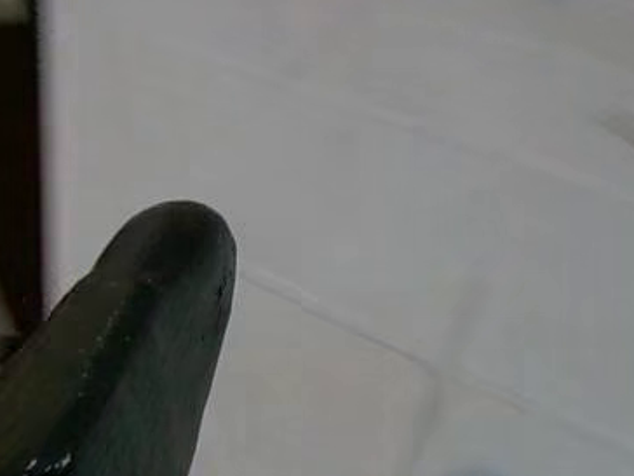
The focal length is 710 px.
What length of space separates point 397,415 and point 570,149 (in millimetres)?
153

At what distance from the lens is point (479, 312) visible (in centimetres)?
21.0

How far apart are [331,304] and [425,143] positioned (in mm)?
98

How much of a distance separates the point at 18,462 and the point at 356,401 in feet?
0.434

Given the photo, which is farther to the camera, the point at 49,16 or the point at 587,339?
the point at 49,16

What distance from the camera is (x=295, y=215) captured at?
24.5 centimetres

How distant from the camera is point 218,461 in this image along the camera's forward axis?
0.173 metres

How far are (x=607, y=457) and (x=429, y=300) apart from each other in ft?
0.223

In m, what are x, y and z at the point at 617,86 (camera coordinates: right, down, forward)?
(0.146, -0.074, 0.324)

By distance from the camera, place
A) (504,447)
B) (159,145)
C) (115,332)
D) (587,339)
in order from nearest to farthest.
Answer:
(115,332), (504,447), (587,339), (159,145)

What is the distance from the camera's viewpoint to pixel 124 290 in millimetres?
77

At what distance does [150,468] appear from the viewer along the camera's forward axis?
0.075 metres

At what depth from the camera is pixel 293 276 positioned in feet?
0.727

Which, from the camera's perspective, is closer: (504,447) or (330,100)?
(504,447)

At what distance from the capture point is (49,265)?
0.232m

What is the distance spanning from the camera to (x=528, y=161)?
273 millimetres

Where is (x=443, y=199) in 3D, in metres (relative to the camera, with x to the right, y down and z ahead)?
(0.046, -0.014, 0.253)

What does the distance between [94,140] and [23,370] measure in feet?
0.737

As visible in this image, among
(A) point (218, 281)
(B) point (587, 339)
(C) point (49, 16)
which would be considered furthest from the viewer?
(C) point (49, 16)

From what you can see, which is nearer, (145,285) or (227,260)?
(145,285)

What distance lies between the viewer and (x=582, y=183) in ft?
0.860

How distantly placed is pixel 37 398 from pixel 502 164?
0.231 m

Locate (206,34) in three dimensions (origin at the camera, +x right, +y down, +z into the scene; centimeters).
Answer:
(-5.4, -10.1, 35.3)
